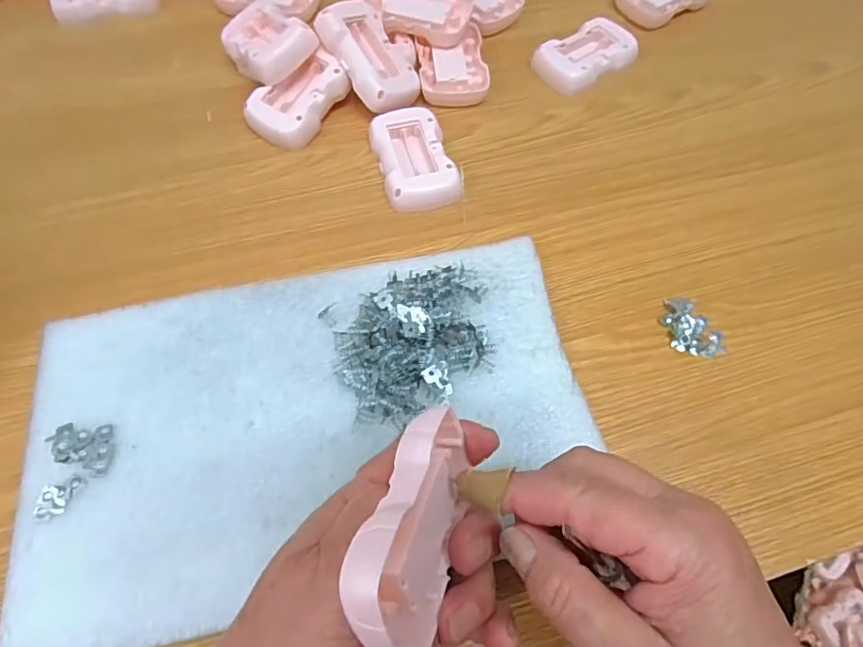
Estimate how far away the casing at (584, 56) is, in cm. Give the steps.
Opposite edges: (539, 77), (630, 32)
Actual size ≈ 8.6 cm
Size in the image = √((630 − 539)² + (77 − 32)²) = 102 px
Focal length ≈ 540 px
Distance from the camera = focal length × actual size / size in the image = 540 × 8.6 / 102 = 45.5 cm
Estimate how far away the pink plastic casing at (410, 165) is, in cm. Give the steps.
Opposite edges: (399, 109), (432, 208)
Actual size ≈ 7.7 cm
Size in the image = √((432 − 399)² + (208 − 109)²) = 104 px
Distance from the camera = focal length × actual size / size in the image = 540 × 7.7 / 104 = 40.0 cm
